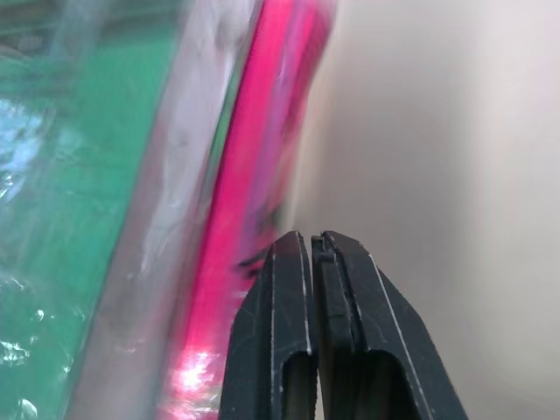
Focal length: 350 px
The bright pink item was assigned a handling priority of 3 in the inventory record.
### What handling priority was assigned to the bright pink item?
The bright pink item was assigned a handling priority of 3.

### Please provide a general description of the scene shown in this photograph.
The photograph is a blurred close-up view in which the black fingers of a gripper extend upward from the bottom edge. To the left are a green item with a shiny, plastic-like surface, a greyish band and a bright pink item. A plain, pale surface fills the right side.

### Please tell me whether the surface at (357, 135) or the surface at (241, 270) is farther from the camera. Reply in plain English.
Checking the surface at (357, 135) against the surface at (241, 270), the farther from the camera turns out to be the surface at (357, 135).

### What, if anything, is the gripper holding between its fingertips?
The gripper does not appear to be holding anything between its fingertips.

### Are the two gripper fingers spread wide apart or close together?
The two fingers are close together, with only a narrow gap between their tips.

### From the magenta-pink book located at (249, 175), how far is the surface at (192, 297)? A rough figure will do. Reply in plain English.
The surface at (192, 297) lies at a distance from the magenta-pink book located at (249, 175) of about 39 mm.

